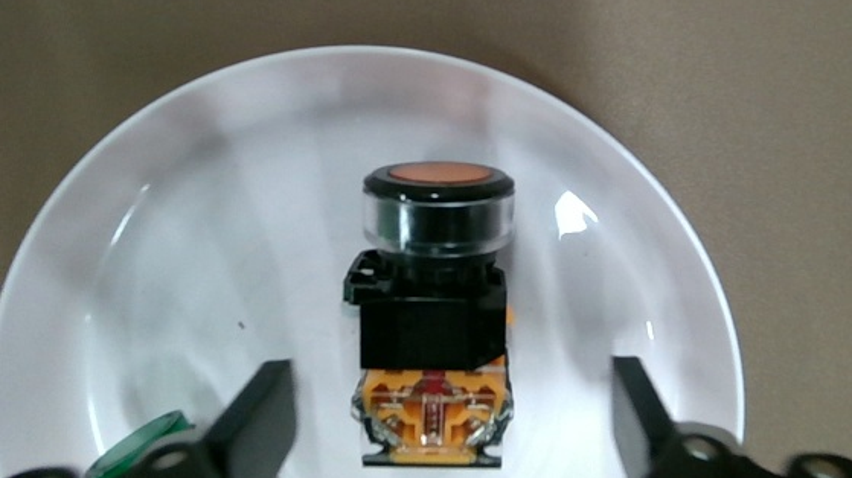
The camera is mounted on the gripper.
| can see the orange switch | Yes. |
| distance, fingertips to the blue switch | No blue switch in this image. |
